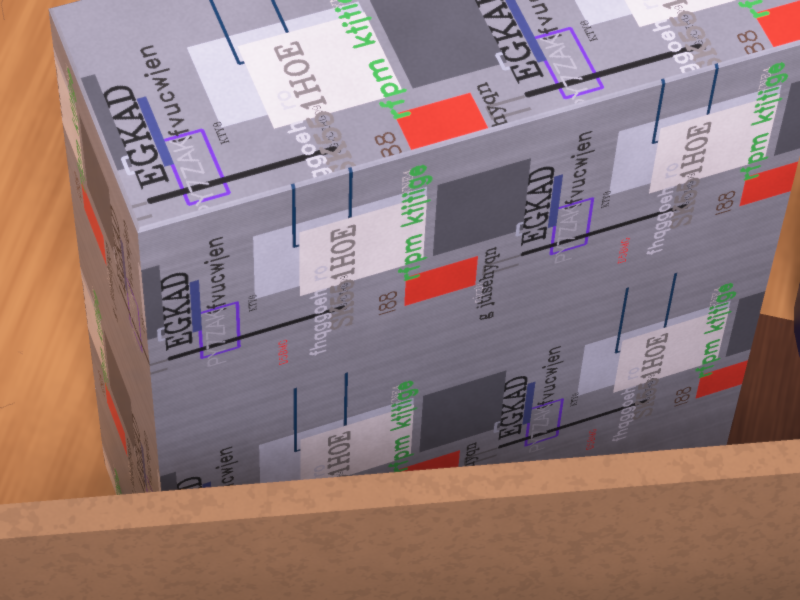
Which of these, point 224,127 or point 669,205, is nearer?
point 224,127

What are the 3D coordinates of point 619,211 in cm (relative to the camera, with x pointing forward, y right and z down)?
(60.8, 5.1, -2.1)

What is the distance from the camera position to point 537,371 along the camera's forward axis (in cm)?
65.4

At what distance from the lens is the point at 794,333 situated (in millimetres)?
774

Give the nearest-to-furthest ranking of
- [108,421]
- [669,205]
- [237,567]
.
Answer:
[237,567]
[669,205]
[108,421]

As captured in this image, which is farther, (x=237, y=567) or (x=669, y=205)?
(x=669, y=205)

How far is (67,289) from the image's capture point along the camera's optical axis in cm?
77.6

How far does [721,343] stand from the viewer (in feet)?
2.223

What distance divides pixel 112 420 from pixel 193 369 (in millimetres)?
101

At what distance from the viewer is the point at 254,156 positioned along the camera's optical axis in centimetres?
55.7

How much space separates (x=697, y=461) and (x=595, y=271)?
8.8 cm

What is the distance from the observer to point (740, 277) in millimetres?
654

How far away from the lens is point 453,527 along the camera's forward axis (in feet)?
1.806

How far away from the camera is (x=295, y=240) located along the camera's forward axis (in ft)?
1.867

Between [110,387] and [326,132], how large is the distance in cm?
13.9

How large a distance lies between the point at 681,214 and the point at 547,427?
0.085m

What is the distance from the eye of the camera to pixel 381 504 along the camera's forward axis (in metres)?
0.540

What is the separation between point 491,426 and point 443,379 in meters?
0.033

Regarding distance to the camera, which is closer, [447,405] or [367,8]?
[367,8]

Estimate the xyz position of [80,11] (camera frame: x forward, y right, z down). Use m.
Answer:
(0.579, -0.071, -0.064)

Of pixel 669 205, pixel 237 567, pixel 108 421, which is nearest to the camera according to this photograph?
pixel 237 567

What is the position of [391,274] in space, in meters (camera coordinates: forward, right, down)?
(0.594, -0.002, -0.006)

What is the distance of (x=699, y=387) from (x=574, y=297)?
75 mm
